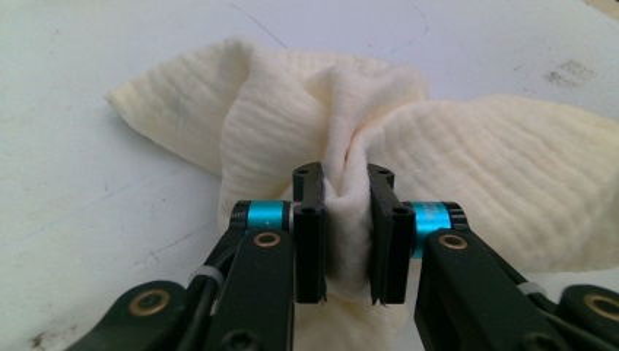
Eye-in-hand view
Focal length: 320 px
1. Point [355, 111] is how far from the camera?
about 10.8 centimetres
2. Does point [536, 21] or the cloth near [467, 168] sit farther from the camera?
point [536, 21]
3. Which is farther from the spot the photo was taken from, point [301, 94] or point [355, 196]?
point [301, 94]
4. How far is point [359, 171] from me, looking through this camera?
about 9.5 centimetres
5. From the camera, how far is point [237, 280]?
about 5.7 centimetres
